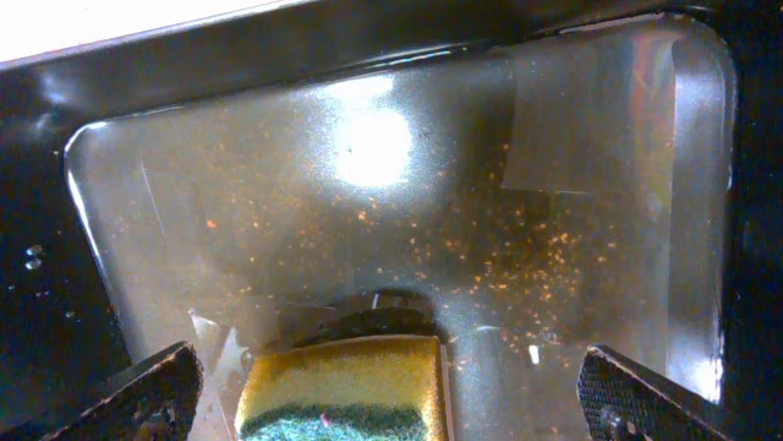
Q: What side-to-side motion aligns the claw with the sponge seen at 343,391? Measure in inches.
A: left by 0.4 in
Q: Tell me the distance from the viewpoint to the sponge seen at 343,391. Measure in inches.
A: around 3.9 in
